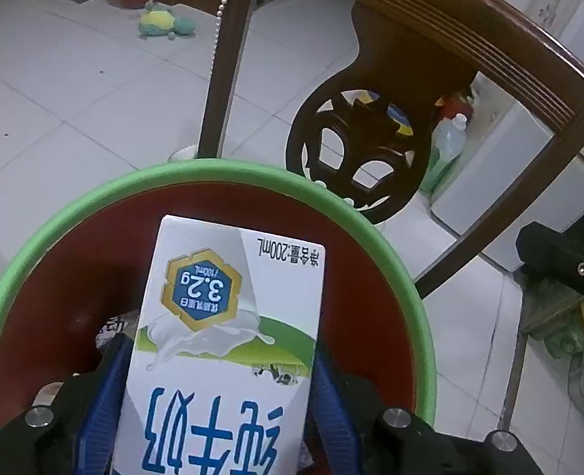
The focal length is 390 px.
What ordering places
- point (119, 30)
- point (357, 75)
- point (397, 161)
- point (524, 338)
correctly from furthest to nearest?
point (119, 30)
point (524, 338)
point (397, 161)
point (357, 75)

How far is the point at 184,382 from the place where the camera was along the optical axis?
9.3 centimetres

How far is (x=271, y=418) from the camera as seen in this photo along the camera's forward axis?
95 mm

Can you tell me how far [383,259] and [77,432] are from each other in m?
0.194

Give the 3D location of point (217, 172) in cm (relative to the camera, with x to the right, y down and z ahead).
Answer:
(-4.4, -3.9, 22.6)

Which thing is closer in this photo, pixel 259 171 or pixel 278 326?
pixel 278 326

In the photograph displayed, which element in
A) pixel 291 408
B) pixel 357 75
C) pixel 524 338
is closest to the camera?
pixel 291 408

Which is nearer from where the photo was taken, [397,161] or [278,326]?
[278,326]

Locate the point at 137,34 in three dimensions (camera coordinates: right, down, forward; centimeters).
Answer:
(-72.1, -103.1, 161.9)

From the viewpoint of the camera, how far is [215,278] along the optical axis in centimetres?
10.7

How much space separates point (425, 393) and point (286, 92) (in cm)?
162.7

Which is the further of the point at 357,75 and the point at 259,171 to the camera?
the point at 357,75

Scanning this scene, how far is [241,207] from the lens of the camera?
0.806 ft

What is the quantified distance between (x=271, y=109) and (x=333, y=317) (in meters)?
1.412

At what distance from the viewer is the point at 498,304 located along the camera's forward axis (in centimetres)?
136.0

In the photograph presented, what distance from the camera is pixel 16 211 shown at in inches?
37.83

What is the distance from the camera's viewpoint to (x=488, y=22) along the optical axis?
11.50 inches

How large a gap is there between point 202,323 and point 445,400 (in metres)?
1.201

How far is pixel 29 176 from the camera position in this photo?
1037 millimetres

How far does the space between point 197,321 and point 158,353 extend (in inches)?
0.55

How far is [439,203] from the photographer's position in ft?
4.700

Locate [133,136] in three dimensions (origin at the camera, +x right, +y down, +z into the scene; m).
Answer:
(-0.550, -0.367, 1.251)

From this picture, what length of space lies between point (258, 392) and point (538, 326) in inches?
63.29
